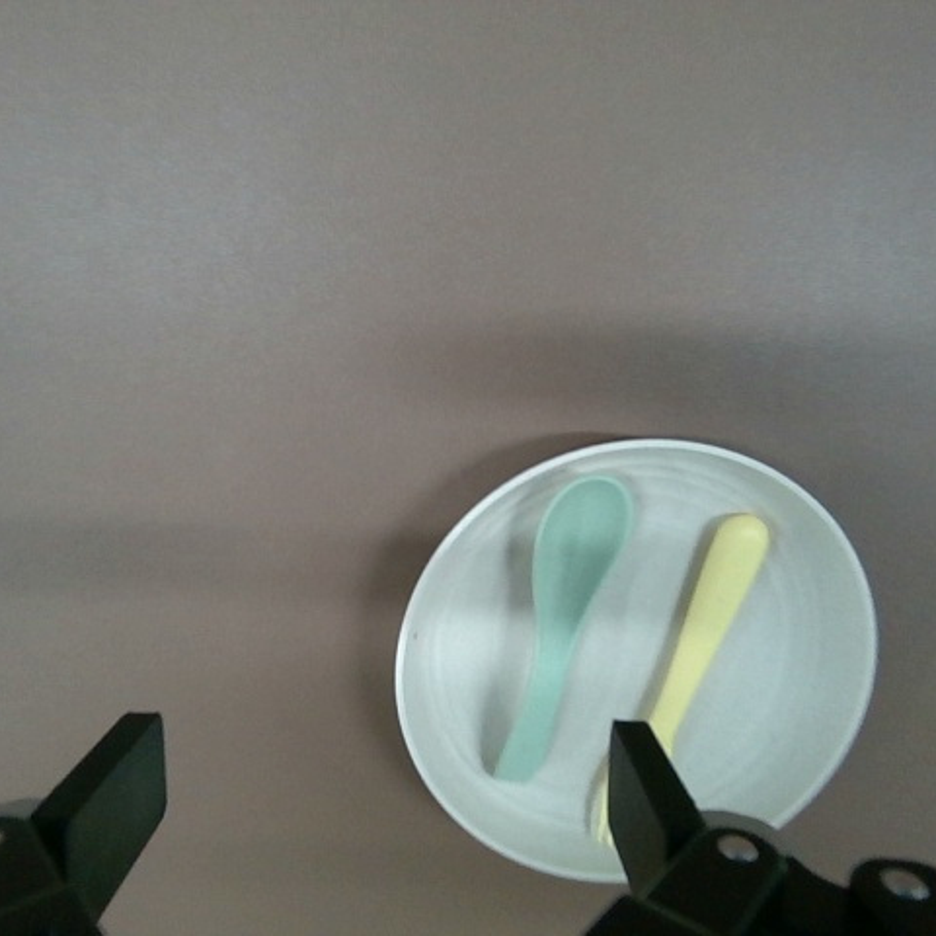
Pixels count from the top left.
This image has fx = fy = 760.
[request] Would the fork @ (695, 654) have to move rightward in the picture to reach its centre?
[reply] no
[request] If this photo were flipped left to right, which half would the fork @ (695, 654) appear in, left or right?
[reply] left
